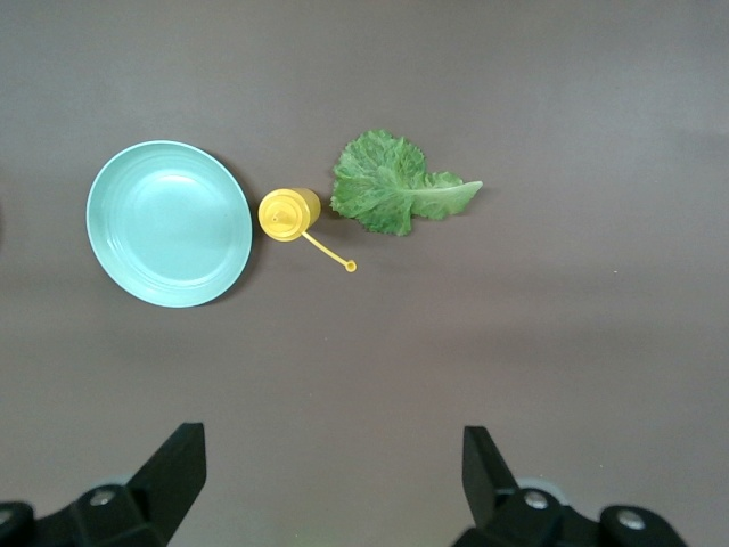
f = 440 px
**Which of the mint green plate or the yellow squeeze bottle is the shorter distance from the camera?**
yellow squeeze bottle

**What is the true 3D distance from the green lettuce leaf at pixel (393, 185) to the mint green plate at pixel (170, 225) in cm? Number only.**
27.8

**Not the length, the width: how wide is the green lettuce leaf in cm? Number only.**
14.2

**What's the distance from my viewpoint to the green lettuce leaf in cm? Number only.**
51.7

